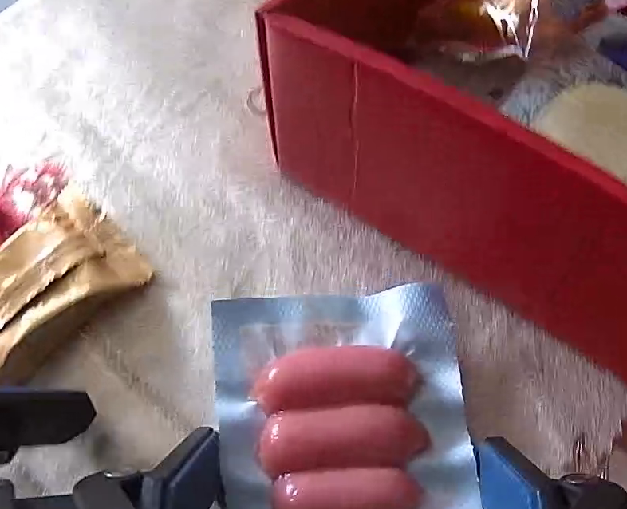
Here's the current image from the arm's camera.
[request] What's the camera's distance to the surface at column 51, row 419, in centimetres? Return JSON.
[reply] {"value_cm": 14.2}
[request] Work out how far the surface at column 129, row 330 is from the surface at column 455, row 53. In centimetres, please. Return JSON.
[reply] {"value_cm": 13.8}
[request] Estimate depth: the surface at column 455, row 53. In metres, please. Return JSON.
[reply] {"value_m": 0.185}
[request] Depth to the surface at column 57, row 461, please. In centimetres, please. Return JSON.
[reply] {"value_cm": 15.9}
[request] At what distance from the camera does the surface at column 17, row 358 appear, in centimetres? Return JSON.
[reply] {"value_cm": 16.8}
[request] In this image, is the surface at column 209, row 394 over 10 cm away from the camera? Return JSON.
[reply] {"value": true}
